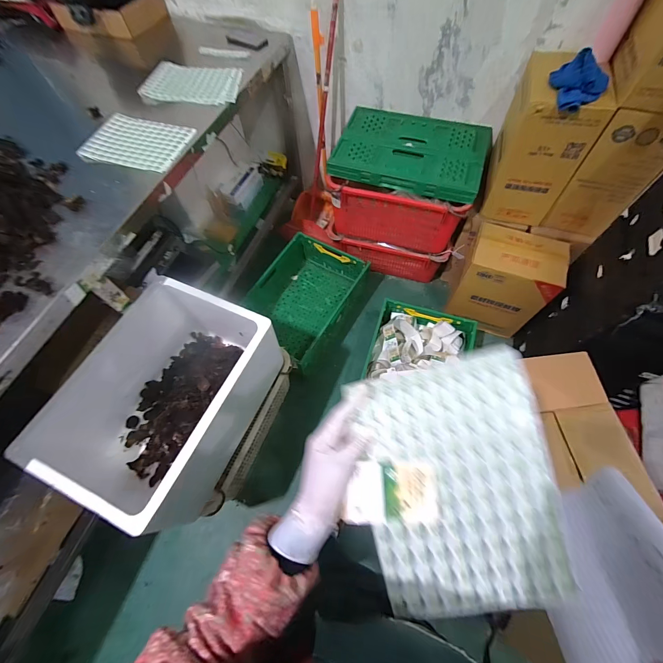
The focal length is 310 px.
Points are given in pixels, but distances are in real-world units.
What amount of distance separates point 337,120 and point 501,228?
2.871 ft

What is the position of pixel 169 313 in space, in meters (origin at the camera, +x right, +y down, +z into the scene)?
(-0.546, -0.061, 1.049)

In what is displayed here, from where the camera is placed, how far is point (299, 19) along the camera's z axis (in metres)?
1.18

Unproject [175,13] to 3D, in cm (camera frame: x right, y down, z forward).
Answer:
(-63.5, -129.5, 126.5)

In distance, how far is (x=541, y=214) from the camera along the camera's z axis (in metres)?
1.16

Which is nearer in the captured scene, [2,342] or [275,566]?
[275,566]

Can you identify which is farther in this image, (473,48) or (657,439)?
(473,48)

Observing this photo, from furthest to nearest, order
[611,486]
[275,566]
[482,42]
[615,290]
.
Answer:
[482,42], [615,290], [611,486], [275,566]

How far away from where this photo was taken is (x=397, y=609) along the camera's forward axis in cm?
35.3

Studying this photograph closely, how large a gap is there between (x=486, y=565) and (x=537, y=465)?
124 mm

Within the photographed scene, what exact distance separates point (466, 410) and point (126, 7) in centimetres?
175.1

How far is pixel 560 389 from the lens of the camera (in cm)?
81.9

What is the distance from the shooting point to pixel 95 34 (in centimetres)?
120.5

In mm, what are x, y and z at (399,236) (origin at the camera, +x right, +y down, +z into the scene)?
(311, -434, 1418)

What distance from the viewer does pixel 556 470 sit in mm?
788

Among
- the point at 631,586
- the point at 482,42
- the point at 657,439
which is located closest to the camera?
the point at 631,586

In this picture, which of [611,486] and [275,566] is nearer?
[275,566]

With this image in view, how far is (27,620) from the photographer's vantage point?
3.133 ft

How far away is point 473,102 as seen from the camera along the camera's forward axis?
4.004ft

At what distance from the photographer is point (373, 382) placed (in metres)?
0.38

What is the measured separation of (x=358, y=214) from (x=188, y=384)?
3.210 feet

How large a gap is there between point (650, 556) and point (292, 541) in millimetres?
502

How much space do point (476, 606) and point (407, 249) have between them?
4.398 feet
